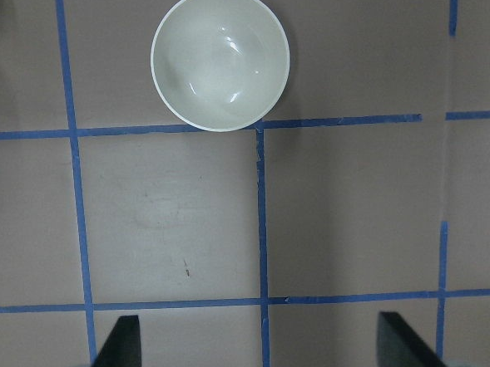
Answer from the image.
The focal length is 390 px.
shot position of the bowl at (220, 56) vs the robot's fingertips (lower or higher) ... higher
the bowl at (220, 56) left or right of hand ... left
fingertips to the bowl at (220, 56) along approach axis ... 13.5 inches
